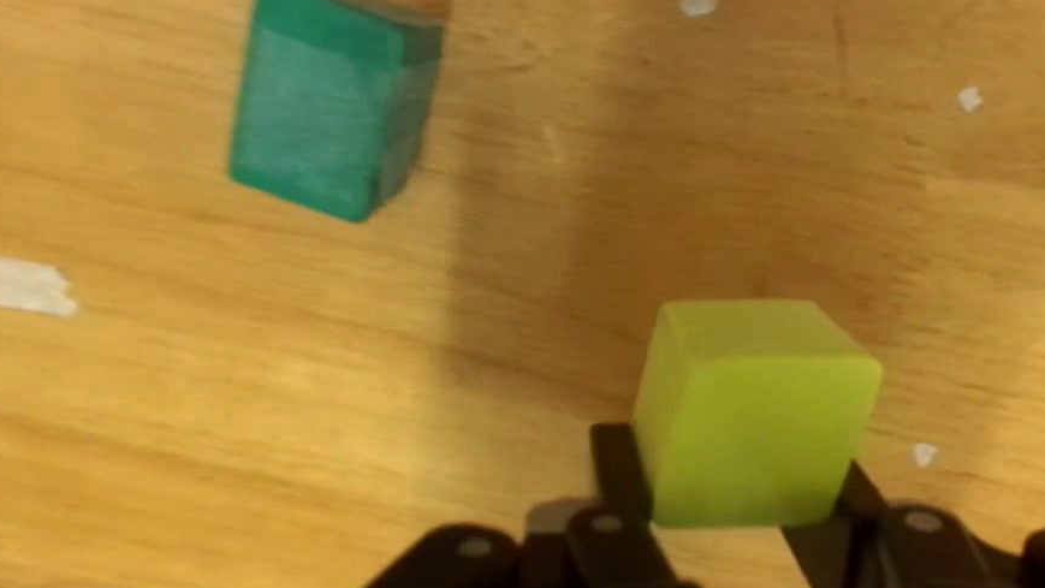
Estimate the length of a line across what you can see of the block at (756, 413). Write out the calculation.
Real span ≈ 3.8 cm
Edge pixels: (756, 301), (756, 524)
Span in pixels = 524 − 301 = 223 px
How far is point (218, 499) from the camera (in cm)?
24.4
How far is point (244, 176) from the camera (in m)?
0.167
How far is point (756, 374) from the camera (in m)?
0.135
